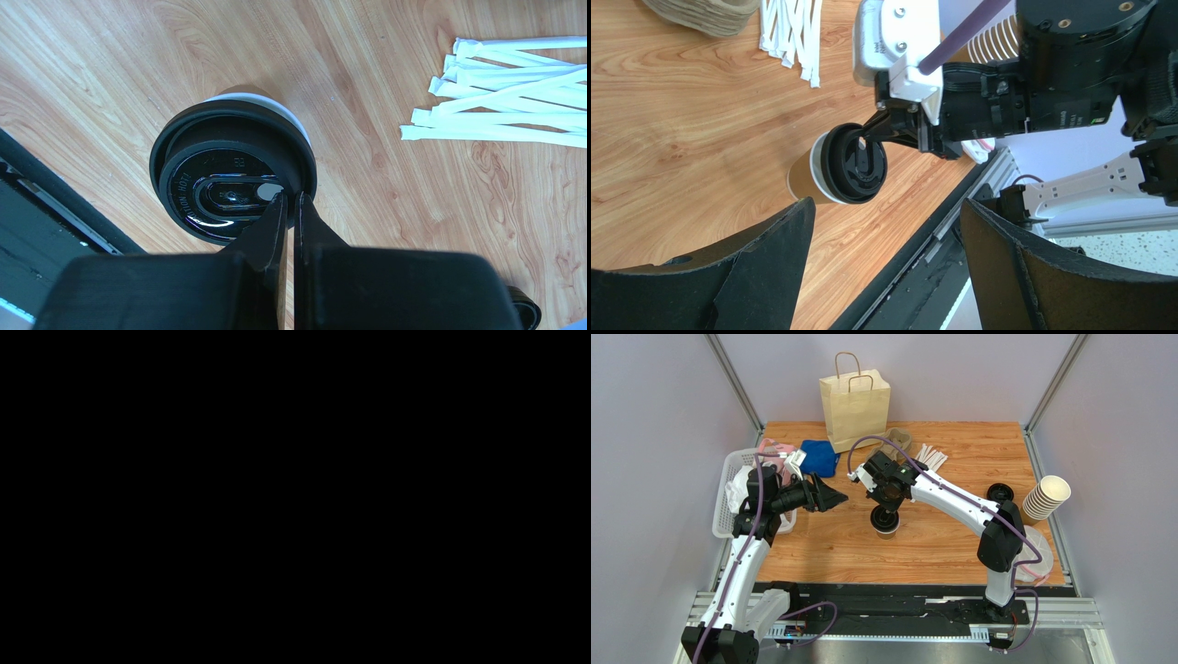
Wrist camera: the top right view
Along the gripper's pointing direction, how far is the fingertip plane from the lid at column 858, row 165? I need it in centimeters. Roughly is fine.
12 centimeters
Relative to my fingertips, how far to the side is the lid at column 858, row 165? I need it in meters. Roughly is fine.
left by 0.03 meters
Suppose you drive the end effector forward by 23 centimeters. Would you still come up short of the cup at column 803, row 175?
no
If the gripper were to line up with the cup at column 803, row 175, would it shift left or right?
left
